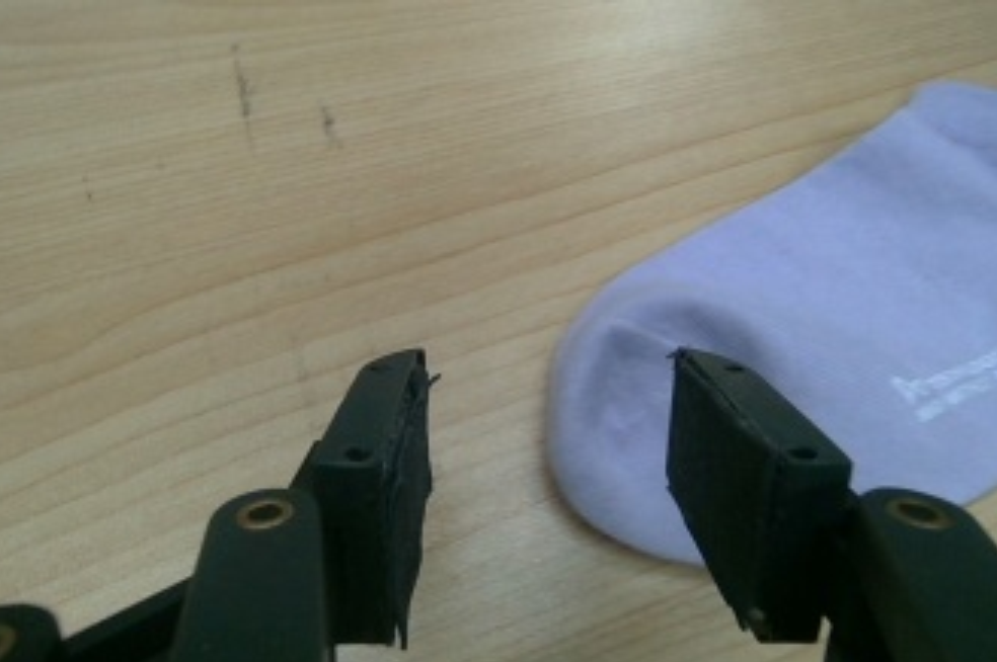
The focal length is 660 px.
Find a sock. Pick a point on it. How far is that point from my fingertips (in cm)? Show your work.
Where the fingertips would meet: at (540, 408), depth ~ 11.4 cm
Sock: at (910, 286), depth ~ 15.9 cm
Forward = object depth - fingertip depth = 15.9 - 11.4 = 4.5 cm
Right of the fingertips ~ 9.4 cm
Down from the fingertips ~ -2.6 cm
Straight-line distance = sqrt(forward**2 + right**2 + down**2) = sqrt(4.5**2 + 9.4**2 + (-2.6)**2) = 10.7 cm
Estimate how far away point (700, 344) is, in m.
0.14
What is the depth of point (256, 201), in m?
0.17
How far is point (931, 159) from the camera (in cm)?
17.5
